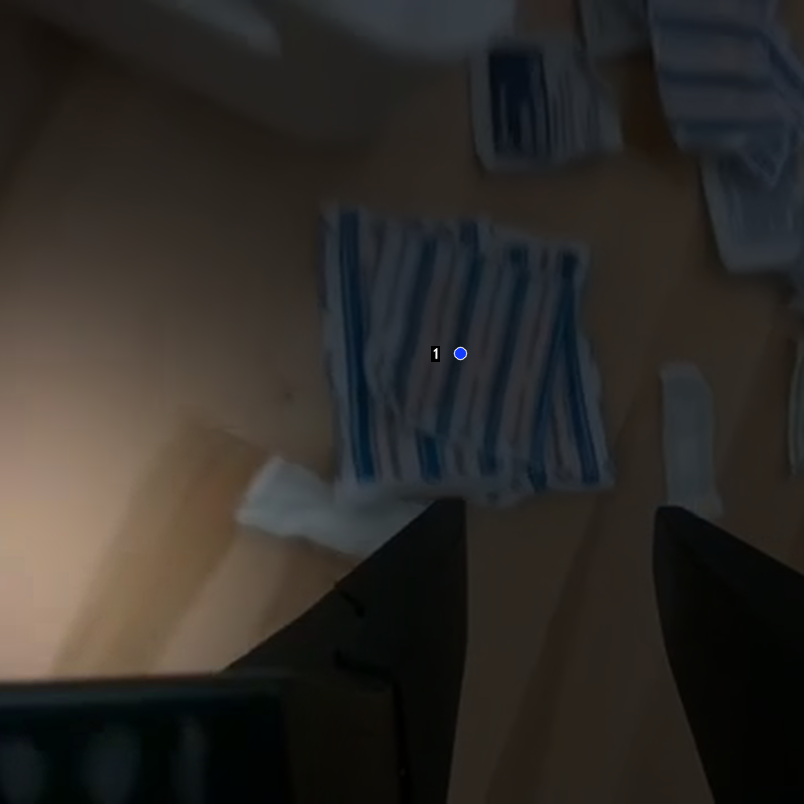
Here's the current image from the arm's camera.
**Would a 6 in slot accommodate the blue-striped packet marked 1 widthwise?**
yes

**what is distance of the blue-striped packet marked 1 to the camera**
~8.8 in

